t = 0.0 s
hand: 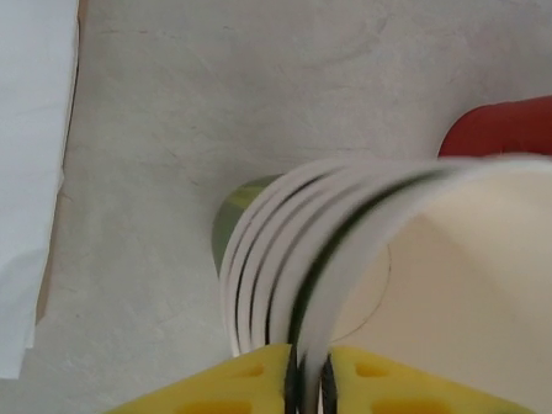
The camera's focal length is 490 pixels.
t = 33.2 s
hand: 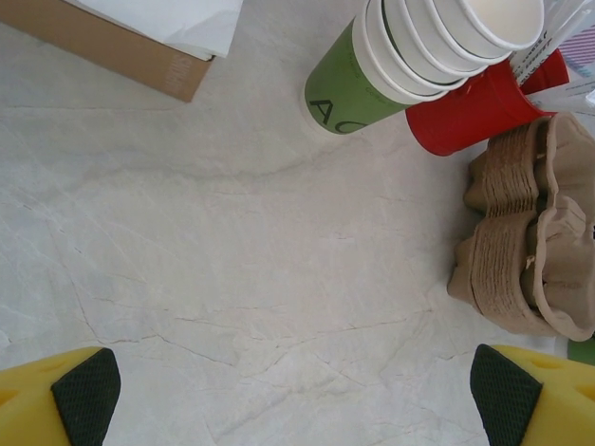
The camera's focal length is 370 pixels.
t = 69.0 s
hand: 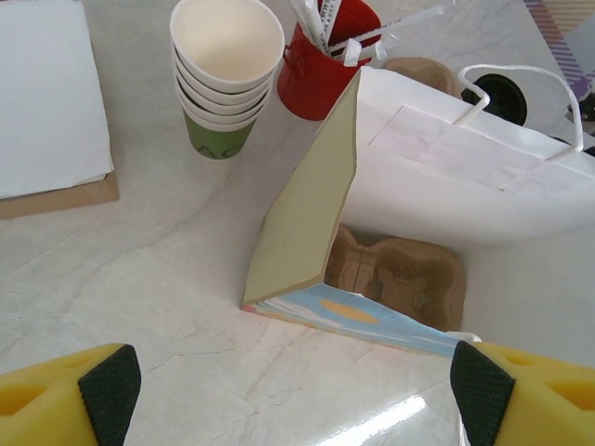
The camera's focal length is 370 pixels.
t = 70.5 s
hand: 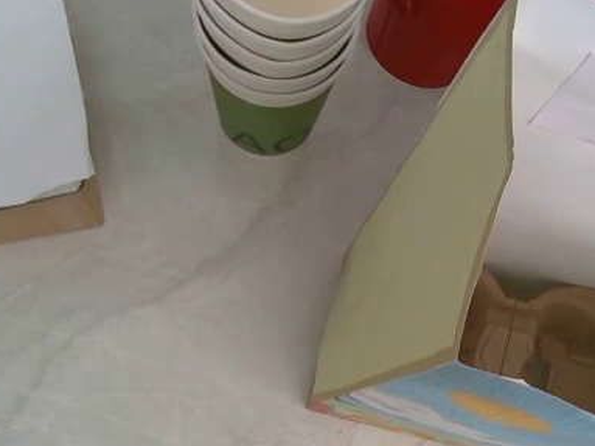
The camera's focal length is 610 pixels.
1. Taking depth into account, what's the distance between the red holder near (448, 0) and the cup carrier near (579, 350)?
23.9 centimetres
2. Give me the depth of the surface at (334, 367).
29.7 centimetres
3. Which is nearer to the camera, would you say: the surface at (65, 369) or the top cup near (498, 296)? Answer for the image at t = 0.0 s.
the top cup near (498, 296)
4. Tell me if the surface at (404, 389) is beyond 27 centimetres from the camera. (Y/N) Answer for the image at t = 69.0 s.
Y
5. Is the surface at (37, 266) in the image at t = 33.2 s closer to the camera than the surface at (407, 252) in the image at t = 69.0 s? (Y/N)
Y
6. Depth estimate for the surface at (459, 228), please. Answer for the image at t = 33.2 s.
41.8 centimetres
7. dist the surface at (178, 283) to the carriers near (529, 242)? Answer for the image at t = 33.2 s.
29.1 centimetres
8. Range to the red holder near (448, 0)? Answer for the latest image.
38.3 centimetres
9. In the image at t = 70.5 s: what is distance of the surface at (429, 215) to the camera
20.3 centimetres
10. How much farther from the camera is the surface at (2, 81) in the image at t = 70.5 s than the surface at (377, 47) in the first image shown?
8.7 centimetres
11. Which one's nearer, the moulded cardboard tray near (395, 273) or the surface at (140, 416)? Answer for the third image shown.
the surface at (140, 416)
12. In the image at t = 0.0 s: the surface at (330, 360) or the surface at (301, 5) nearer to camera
the surface at (330, 360)
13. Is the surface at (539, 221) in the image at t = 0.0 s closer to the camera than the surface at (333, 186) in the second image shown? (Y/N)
Y
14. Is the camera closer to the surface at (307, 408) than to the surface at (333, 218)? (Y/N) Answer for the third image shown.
N
